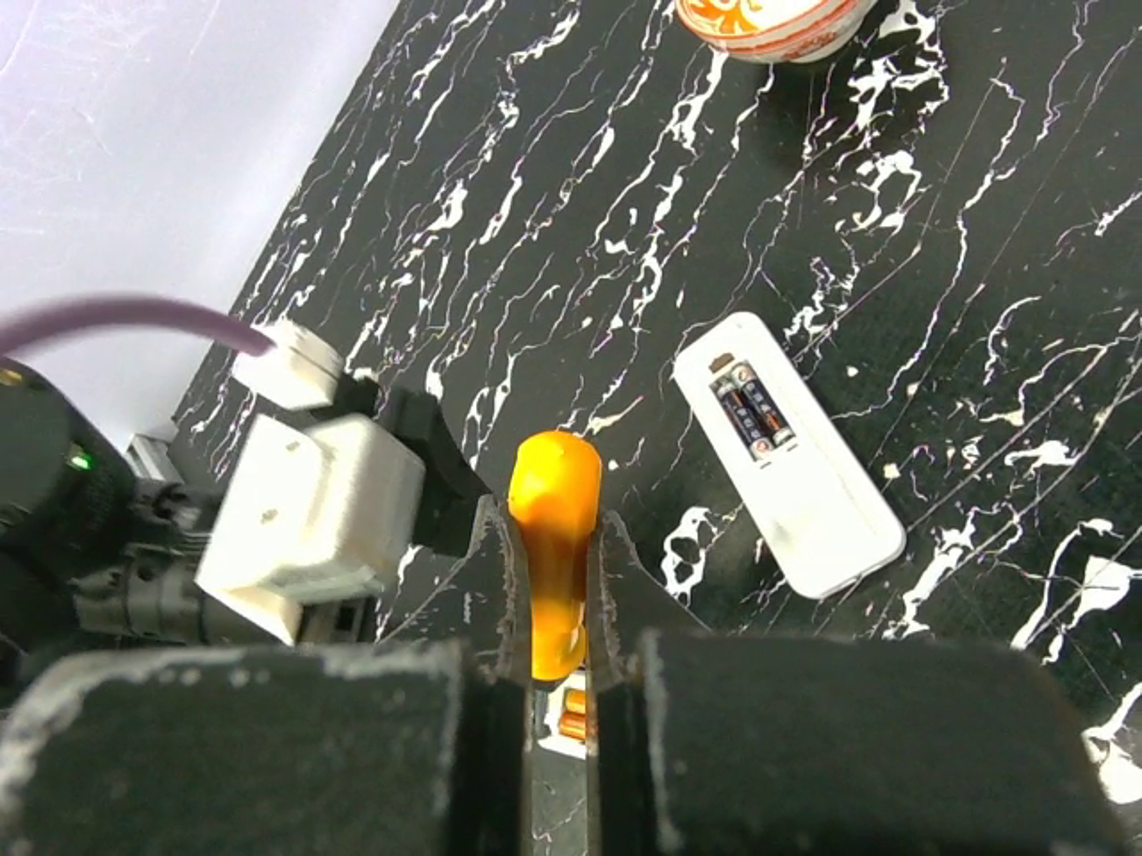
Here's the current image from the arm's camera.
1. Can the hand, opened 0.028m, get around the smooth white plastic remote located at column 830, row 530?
No
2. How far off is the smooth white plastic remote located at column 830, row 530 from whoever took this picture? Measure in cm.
27.7cm
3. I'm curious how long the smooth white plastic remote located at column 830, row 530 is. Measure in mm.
130mm
